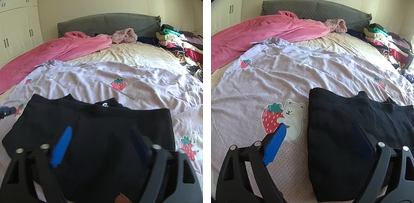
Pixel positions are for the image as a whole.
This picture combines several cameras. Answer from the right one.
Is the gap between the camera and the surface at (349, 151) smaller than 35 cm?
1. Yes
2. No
1
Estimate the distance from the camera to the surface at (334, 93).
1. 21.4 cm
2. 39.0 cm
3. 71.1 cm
1
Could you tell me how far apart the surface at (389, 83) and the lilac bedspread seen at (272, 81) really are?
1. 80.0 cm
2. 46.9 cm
2
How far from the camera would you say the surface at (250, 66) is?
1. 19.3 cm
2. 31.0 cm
2
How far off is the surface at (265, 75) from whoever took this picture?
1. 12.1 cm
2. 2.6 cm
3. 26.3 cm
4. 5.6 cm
3
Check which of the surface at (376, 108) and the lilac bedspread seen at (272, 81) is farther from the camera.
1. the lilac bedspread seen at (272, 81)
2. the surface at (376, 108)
1
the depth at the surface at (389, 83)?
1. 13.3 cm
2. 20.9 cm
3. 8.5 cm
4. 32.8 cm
4
